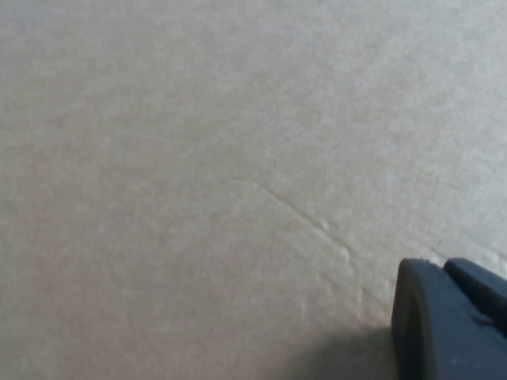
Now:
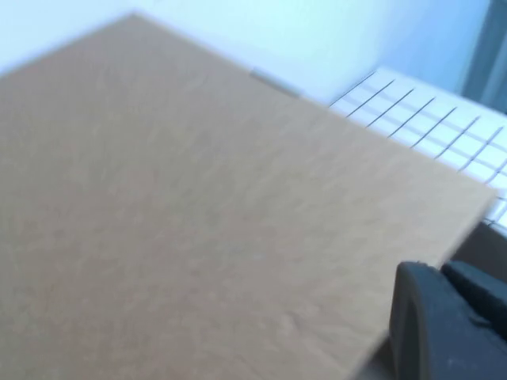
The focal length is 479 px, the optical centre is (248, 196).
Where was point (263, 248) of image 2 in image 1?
[401, 162]
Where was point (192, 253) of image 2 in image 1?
[283, 163]
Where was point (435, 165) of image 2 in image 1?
out of view
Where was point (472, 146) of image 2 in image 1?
out of view
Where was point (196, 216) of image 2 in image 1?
[286, 108]
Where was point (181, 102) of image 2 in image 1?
out of view
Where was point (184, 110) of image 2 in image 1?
out of view
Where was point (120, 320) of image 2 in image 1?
[172, 264]
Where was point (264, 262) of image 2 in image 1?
[405, 184]
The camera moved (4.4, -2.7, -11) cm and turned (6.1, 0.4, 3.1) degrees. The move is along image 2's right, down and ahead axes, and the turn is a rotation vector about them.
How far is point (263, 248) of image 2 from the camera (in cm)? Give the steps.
Same point in image 1: (401, 162)
Lens distortion: small
Corrected for the turn = (401, 162) rotated by (-6.1, -0.4, -3.1) degrees = (396, 205)
Parallax in x = 396 − 263 = 133 px
Pixels from centre = 396 − 248 = 148 px
Depth = (focal length × move right − pixels from centre × move ahead) ÷ parallax = (479 × 4.4 − 148 × (-11)) ÷ 133 = (2107.6 − (-1628)) ÷ 133 = 3735.6 ÷ 133 = 28.1 cm
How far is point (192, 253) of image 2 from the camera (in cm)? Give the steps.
Same point in image 1: (283, 163)
Lens distortion: small
Corrected for the turn = (283, 163) rotated by (-6.1, -0.4, -3.1) degrees = (279, 212)
Parallax in x = 279 − 192 = 87 px
Pixels from centre = 279 − 248 = 31 px
Depth = (focal length × move right − pixels from centre × move ahead) ÷ parallax = (479 × 4.4 − 31 × (-11)) ÷ 87 = (2107.6 − (-341)) ÷ 87 = 2448.6 ÷ 87 = 28.1 cm
